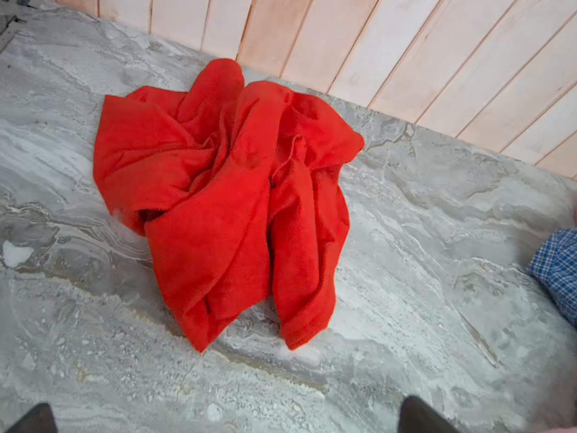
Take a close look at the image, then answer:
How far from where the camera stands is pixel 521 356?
36.9 centimetres

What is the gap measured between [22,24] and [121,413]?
1.283 feet

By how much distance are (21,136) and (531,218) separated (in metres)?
0.59

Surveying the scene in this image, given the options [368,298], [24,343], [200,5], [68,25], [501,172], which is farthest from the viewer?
[501,172]

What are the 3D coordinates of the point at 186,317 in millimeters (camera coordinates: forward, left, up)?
(225, 70, -64)

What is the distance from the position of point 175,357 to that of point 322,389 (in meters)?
0.11

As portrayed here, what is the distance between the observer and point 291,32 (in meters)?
0.45

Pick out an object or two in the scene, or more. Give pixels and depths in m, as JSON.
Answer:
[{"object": "bright red cloth", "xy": [224, 202], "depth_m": 0.231}]

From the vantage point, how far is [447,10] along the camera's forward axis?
44.0cm

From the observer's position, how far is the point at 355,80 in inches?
19.63

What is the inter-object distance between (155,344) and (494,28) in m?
0.50

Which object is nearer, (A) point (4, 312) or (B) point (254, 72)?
(A) point (4, 312)

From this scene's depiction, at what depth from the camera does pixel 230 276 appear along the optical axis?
9.61 inches

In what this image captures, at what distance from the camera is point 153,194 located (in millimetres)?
218

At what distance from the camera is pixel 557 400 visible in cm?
35.7

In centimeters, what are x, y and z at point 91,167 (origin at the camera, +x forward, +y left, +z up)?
(28.4, 17.8, 4.1)

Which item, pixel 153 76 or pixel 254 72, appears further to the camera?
pixel 254 72

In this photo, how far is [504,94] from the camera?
0.53 meters
